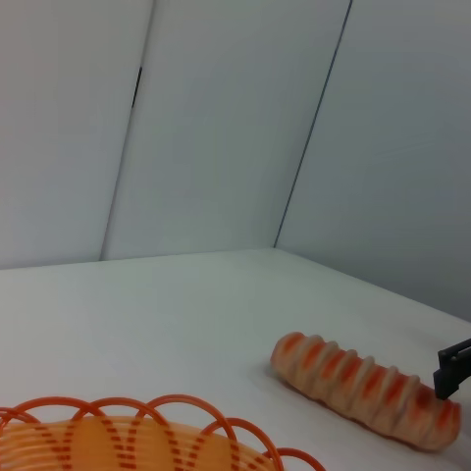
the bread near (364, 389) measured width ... 5 cm
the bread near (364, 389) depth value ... 43 cm
